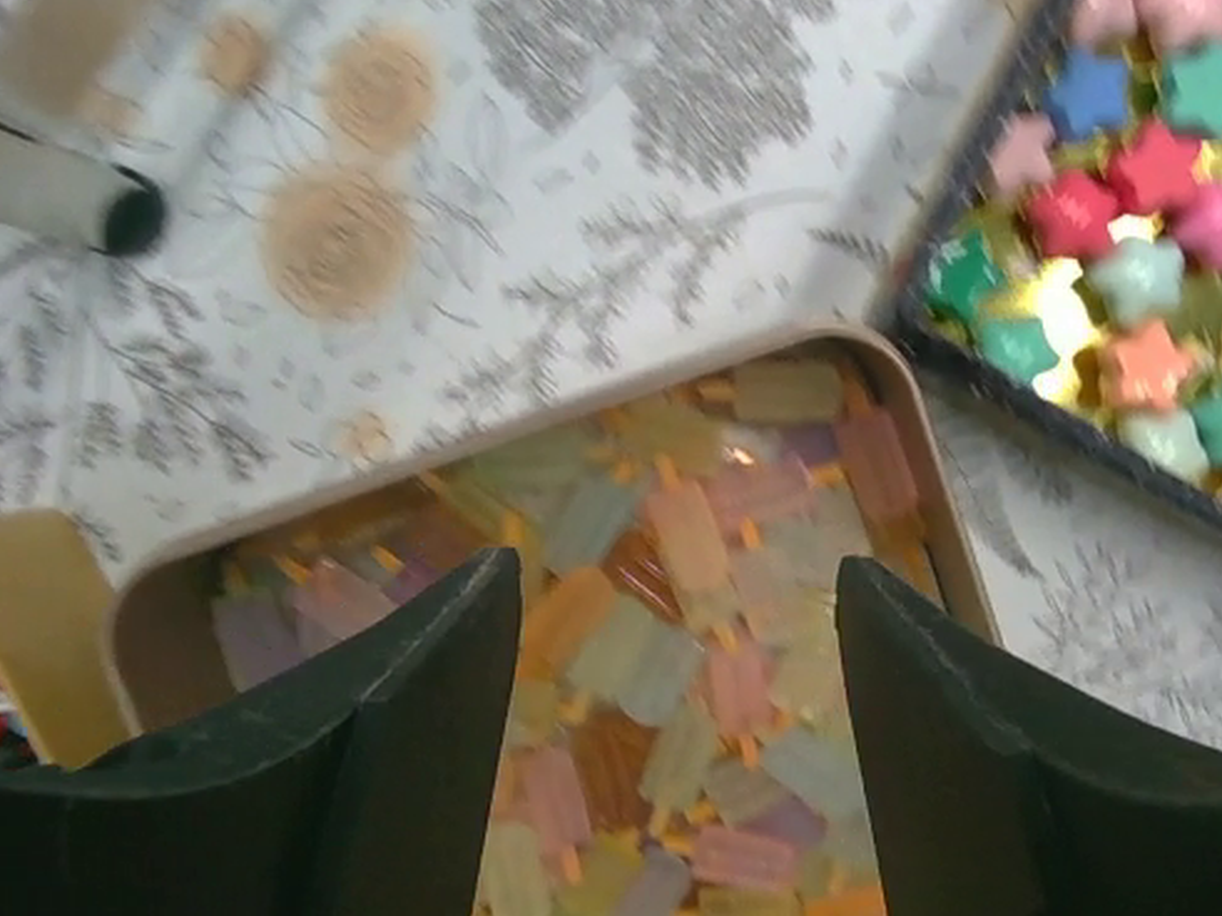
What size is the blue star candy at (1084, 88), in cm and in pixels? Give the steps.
Real size ≈ 2.1 cm
Endpoints: (1083, 50), (1087, 135)
Size in the image = √((1087 - 1083)² + (135 - 50)²) = 85 px
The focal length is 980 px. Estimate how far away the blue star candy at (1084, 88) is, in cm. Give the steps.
Depth = focal length × real size / size in the image = 980 × 2.1 / 85 = 24.2 cm
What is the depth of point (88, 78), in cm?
25.3
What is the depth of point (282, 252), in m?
0.256
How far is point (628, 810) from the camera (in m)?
0.256
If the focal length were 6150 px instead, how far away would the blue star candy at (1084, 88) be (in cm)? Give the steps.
Depth = focal length × real size / size in the image = 6150 × 2.1 / 85 = 151.9 cm
